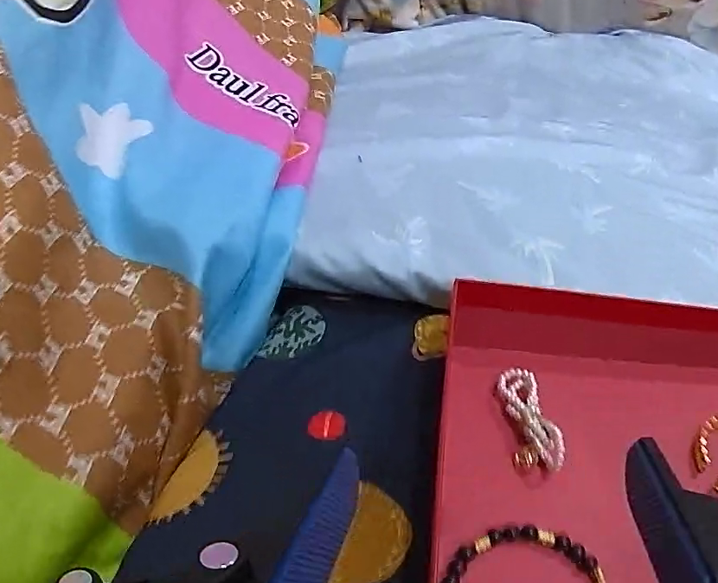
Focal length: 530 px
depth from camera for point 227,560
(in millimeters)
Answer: 76mm
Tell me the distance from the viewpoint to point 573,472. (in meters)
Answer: 0.238m
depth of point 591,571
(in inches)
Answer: 7.5in
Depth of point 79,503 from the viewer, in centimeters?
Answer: 19.3cm
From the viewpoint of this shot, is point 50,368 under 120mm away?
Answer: No
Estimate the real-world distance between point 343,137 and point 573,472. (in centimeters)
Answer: 34.2cm
